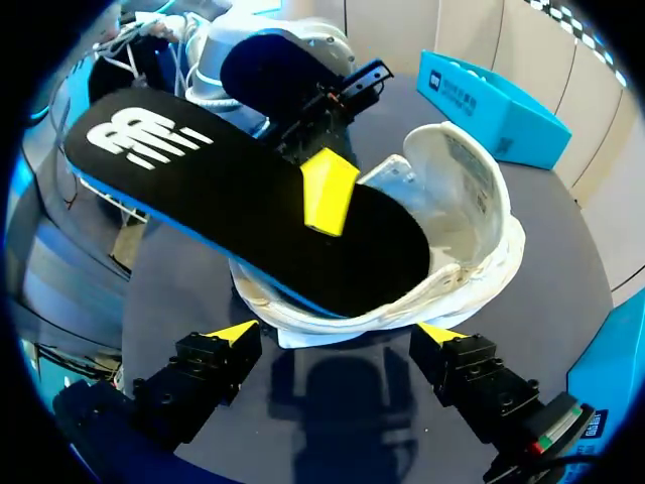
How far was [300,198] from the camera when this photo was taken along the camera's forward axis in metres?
0.098

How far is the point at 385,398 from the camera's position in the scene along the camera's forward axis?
0.505ft

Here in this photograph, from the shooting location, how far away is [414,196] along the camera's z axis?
5.55 inches

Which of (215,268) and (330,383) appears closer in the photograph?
(330,383)

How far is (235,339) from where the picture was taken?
88 mm

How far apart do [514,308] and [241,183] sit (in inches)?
11.47

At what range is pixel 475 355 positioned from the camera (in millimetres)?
65

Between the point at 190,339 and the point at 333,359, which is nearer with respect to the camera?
the point at 190,339

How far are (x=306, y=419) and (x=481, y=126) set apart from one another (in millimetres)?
516

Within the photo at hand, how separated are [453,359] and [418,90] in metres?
0.676

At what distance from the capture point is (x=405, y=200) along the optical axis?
0.145 m

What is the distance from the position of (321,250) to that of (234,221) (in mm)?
43

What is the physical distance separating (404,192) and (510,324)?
203 millimetres

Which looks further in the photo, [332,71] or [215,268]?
[215,268]

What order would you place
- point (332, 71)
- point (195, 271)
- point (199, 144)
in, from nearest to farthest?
point (199, 144)
point (332, 71)
point (195, 271)

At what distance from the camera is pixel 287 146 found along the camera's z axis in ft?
0.465

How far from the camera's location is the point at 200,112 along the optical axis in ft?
0.210

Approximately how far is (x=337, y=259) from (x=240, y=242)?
4.9 cm

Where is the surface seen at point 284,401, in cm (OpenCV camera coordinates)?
(-4.8, 14.2, 15.5)

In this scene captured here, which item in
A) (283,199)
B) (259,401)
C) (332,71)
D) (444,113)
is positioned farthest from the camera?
(444,113)

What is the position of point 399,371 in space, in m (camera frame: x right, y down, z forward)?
(0.058, 0.114, 0.166)

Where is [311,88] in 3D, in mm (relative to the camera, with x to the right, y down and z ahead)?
(-18, -114, 119)

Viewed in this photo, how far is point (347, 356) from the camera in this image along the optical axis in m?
0.176
